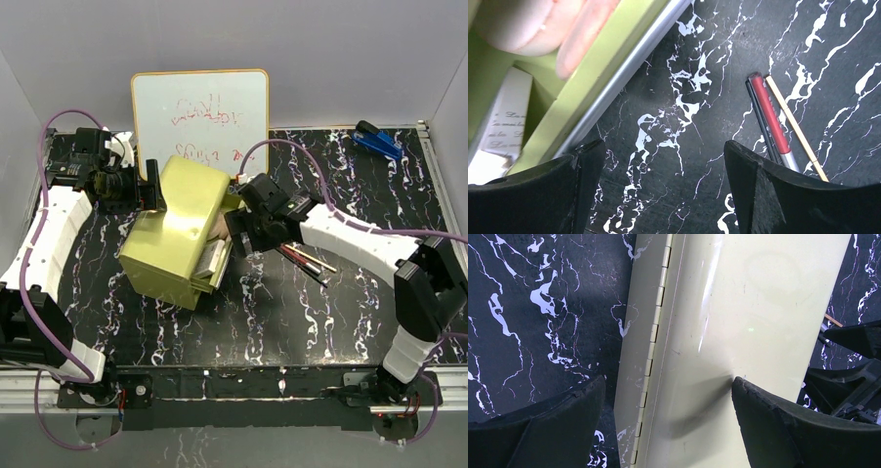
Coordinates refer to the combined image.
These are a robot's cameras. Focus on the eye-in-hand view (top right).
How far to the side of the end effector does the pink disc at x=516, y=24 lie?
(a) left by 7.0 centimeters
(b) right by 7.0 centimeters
a
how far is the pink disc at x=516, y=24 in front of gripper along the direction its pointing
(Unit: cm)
2.0 centimeters
